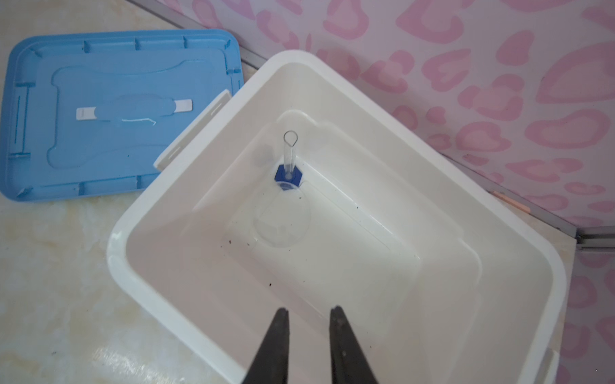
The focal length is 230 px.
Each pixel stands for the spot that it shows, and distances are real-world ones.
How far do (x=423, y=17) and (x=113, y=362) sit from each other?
54.6 centimetres

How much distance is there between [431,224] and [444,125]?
17.7cm

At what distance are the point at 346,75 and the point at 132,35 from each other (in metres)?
0.35

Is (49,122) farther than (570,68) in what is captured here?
Yes

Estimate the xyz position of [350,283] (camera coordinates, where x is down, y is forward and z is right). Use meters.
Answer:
(0.128, 0.344, 0.064)

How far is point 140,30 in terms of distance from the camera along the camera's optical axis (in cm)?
38.8

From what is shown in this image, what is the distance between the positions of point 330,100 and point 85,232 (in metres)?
0.37

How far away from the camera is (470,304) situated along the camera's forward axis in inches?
9.88

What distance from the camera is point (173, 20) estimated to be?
1.358ft

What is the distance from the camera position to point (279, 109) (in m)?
0.26

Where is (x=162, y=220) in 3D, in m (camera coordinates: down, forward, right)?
(0.022, 0.193, -0.122)

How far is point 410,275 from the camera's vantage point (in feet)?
1.17

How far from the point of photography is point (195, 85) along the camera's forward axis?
1.227ft

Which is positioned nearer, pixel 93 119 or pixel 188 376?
pixel 188 376

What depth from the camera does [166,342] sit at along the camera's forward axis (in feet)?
1.01

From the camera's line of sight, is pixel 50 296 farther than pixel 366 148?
Yes

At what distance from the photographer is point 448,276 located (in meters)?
0.30
